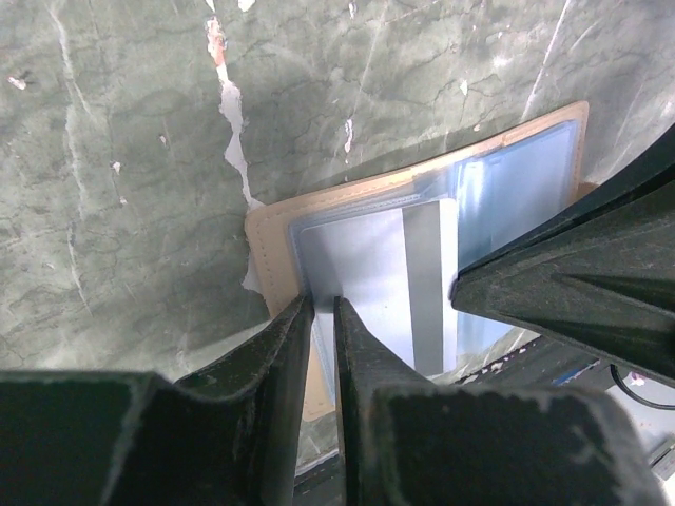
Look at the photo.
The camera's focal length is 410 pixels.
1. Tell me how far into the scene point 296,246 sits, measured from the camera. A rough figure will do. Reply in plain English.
Depth: 14 cm.
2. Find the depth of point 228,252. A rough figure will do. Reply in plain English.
Depth: 13 cm.
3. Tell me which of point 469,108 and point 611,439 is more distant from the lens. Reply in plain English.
Point 469,108, I'd say.
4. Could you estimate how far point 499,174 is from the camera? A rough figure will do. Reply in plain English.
I'd say 17 cm.
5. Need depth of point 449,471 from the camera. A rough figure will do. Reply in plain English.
About 3 cm from the camera.
